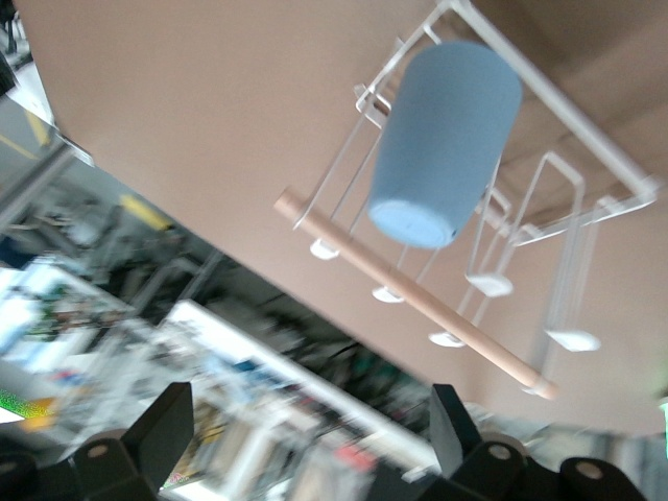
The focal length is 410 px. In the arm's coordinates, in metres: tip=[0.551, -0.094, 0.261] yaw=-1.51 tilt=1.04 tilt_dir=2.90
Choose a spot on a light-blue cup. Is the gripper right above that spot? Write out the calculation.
Light-blue cup: at (444, 145)
Going straight down, the gripper lands at: (407, 211)
Error right in the image: about 0.004 m
Error up in the image: about 0.017 m
Image right, in the arm's axes = (cos(yaw), sin(yaw)) = (cos(-1.51), sin(-1.51)) = (0.061, -0.998)
Image up, in the arm's axes = (-sin(yaw), cos(yaw)) = (0.998, 0.061)
Move = error right * image right + error up * image up = 0.004 * (0.061, -0.998) + 0.017 * (0.998, 0.061) = (0.017, -0.003) m
Goal = tip + move = (0.551, -0.094) + (0.017, -0.003) = (0.568, -0.097) m
Distance to move = sqrt(0.017^2 + (-0.003)^2) = 0.017 m
Lined up (within 0.02 m)? 0.017 < 0.02, so yes
